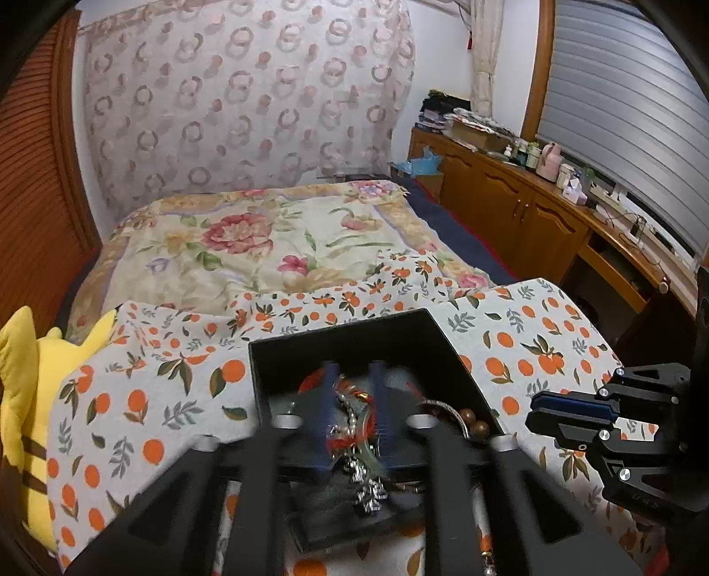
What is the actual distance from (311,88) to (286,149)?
47.8cm

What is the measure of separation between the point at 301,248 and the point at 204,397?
2.269 feet

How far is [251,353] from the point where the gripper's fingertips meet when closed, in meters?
0.065

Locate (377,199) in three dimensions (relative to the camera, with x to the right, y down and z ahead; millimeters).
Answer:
(104, -452, 1149)

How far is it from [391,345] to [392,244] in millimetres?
720

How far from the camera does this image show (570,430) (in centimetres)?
9.7

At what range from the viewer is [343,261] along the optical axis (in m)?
0.793

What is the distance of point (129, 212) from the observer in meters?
1.377

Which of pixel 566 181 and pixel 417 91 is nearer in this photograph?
pixel 566 181

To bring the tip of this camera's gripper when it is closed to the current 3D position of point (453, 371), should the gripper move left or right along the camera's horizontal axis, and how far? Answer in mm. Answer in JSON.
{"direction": "right", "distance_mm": 68}

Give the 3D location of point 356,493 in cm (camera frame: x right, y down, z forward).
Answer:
(0.2, 12.1, 14.1)

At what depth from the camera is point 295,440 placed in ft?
0.248

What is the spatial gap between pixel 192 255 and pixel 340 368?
0.770 metres

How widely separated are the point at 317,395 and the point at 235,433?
0.116 metres

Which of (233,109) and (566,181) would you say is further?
(233,109)

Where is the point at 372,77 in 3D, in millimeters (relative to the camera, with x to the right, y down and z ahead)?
(125, -1555, 1415)

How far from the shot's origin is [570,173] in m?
1.031

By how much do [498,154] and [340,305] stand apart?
145.6 cm

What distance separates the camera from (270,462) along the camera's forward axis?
0.060m

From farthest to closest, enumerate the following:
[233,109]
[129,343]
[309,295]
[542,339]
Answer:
[233,109] > [309,295] > [129,343] > [542,339]

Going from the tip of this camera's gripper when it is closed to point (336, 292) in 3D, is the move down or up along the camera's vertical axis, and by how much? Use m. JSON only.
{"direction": "up", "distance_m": 0.057}

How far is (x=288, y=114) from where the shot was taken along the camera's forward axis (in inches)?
57.79

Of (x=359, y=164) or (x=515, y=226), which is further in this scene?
(x=359, y=164)

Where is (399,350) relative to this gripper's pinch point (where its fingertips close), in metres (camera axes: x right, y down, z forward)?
(0.037, 0.005, 0.083)

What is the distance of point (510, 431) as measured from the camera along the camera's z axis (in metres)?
0.185

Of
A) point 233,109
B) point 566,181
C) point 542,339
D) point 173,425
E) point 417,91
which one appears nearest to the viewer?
point 173,425

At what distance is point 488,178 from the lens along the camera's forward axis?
1.347 meters
